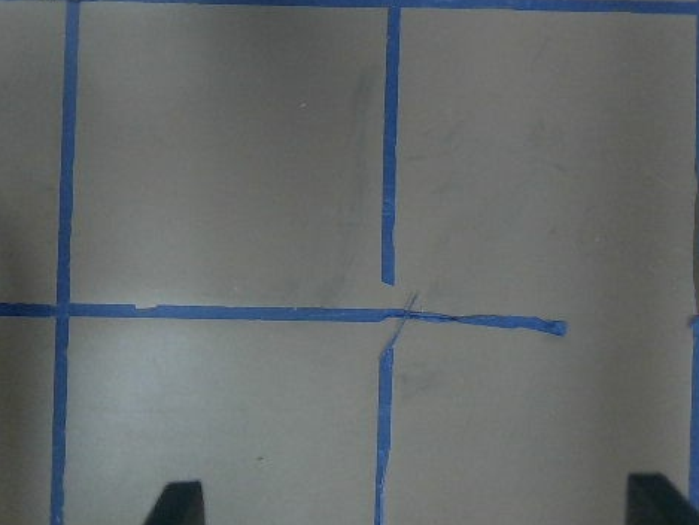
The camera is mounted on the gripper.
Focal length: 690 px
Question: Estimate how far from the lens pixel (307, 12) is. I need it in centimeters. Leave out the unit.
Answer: 51.7

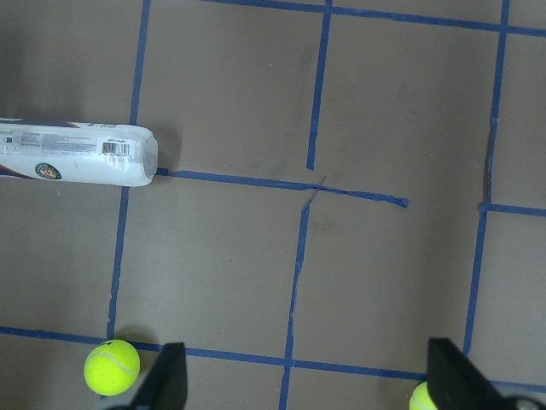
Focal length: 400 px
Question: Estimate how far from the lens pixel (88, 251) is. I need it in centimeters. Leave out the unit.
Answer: 53.6

